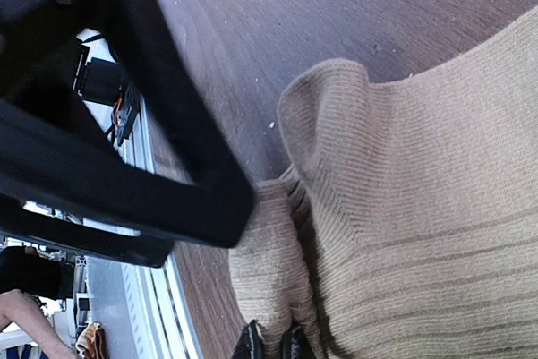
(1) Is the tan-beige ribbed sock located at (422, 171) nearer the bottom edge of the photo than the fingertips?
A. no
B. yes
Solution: A.
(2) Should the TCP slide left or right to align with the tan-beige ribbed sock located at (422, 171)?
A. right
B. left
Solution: A.
